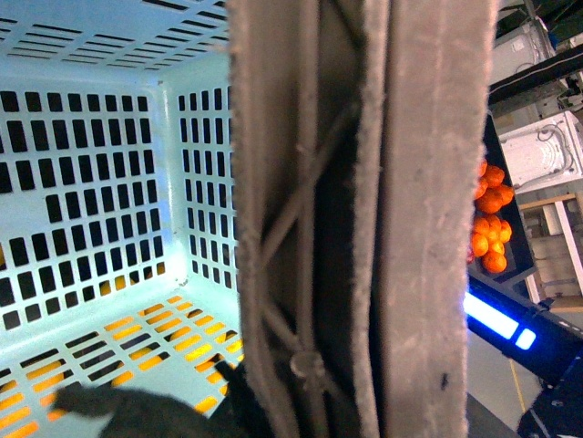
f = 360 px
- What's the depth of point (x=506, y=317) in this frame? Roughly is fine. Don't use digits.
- Thirty centimetres.
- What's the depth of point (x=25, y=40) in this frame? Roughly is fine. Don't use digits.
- Twenty centimetres.
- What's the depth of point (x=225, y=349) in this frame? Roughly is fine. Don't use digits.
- Twenty-eight centimetres.
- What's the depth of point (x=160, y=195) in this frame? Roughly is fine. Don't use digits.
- Thirty-four centimetres.
